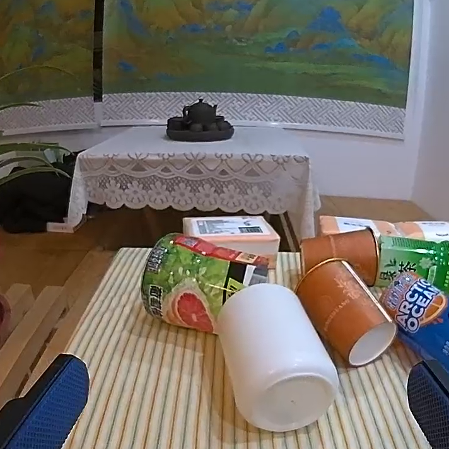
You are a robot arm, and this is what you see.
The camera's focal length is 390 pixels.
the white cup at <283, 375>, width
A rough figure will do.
3 inches
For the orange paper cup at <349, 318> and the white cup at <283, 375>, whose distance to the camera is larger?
The orange paper cup
